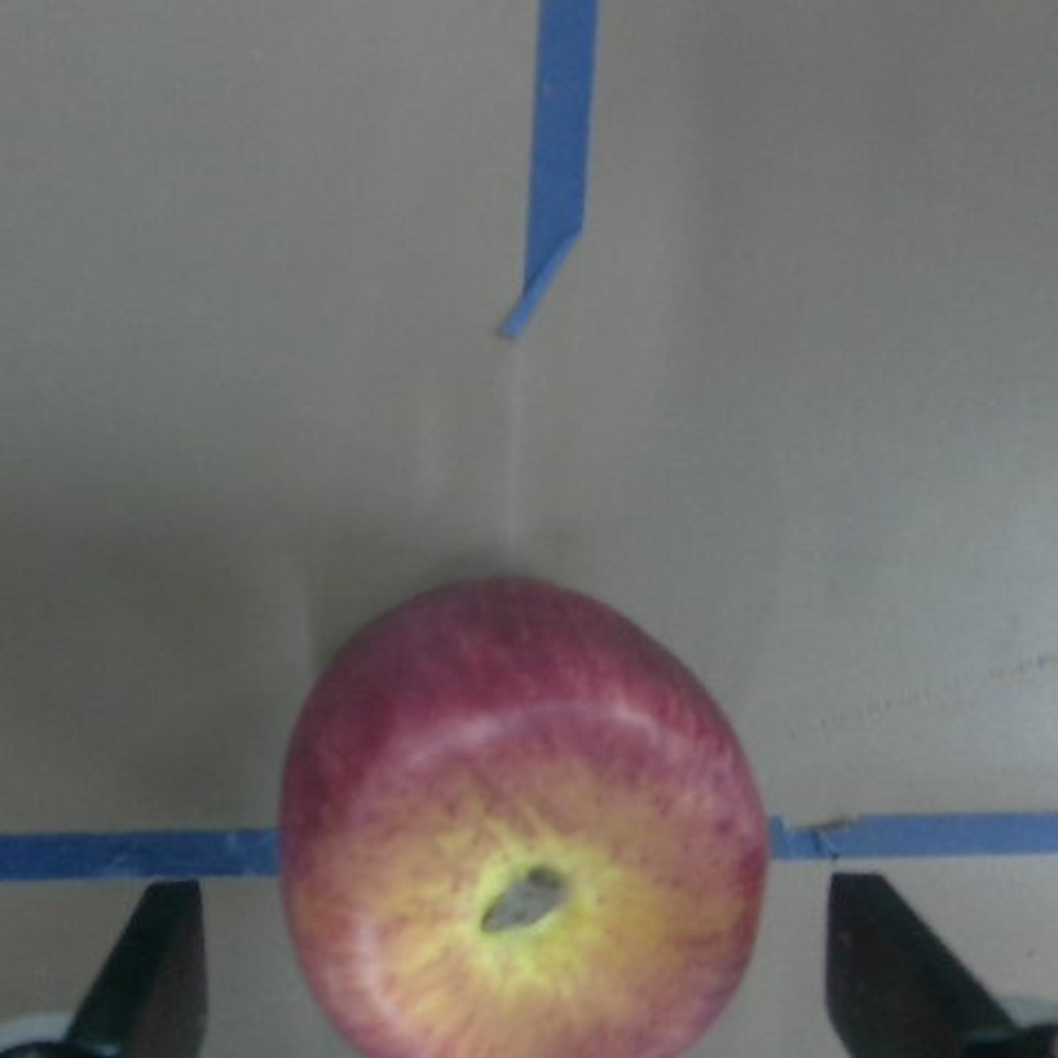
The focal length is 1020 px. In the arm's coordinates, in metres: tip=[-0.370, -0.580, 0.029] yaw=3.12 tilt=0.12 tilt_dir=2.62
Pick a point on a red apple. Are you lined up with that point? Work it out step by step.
Red apple: at (523, 821)
Where the gripper would land: (508, 899)
Error right in the image ≈ -0.002 m
Error up in the image ≈ 0.025 m
Image right, in the arm's axes = (cos(yaw), sin(yaw)) = (cos(3.12), sin(3.12)) = (-1.000, 0.022)
Image up, in the arm's axes = (-sin(yaw), cos(yaw)) = (-0.022, -1.000)
Move = error right · image right + error up · image up = -0.002 · (-1.000, 0.022) + 0.025 · (-0.022, -1.000) = (0.001, -0.025) m
New position = tip + move = (-0.370, -0.580) + (0.001, -0.025) = (-0.369, -0.605) m
Length of the move = √(0.001² + (-0.025)²) = 0.025 m
Lined up (within 0.02 m)? 0.025 ≥ 0.02, so no
